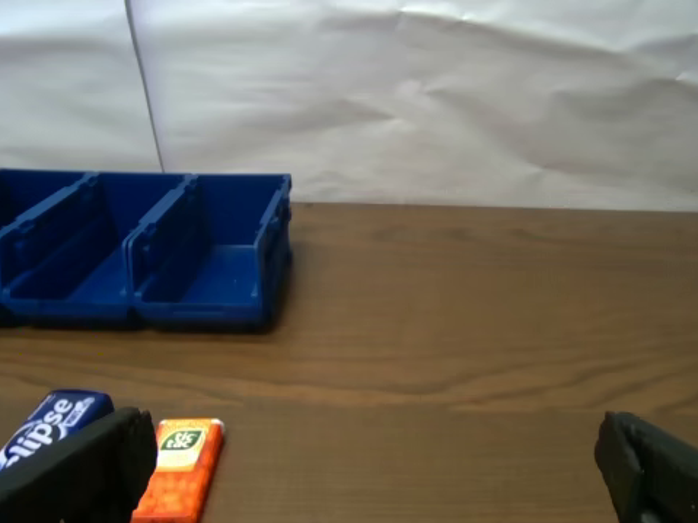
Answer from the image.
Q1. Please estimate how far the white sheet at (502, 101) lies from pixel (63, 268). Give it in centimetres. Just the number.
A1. 47

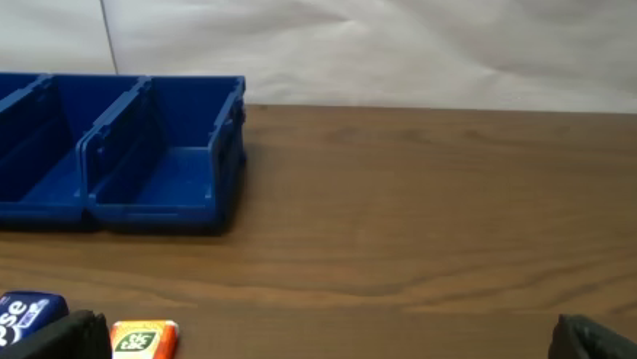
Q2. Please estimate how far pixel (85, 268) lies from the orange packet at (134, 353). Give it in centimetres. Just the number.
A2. 12

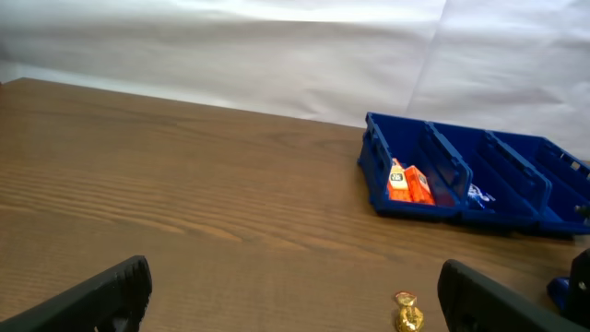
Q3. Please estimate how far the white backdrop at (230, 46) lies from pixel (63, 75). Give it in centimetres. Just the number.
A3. 36

